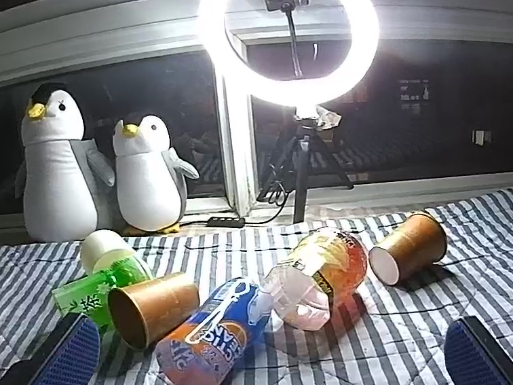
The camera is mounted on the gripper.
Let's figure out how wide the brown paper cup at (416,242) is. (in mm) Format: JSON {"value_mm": 60}
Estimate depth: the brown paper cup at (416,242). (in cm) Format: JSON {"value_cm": 50.0}
